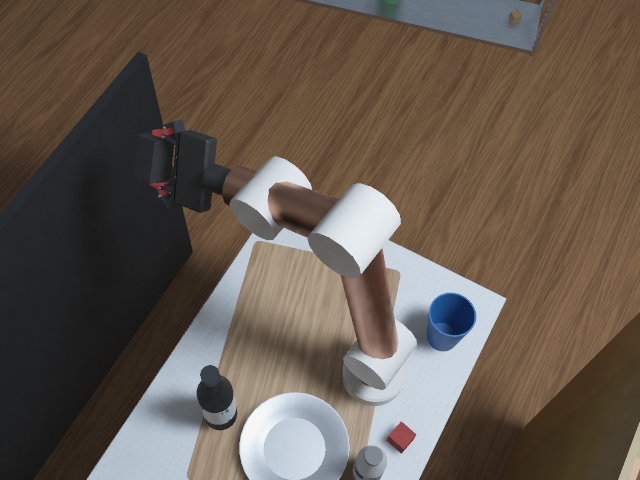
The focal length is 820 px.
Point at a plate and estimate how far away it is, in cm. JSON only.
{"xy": [294, 440], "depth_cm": 146.7}
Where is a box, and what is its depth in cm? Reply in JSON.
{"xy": [153, 158], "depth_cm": 135.5}
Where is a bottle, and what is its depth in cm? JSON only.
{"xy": [370, 463], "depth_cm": 133.0}
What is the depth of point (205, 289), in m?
2.28
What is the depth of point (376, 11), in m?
2.75
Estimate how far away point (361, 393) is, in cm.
147.9
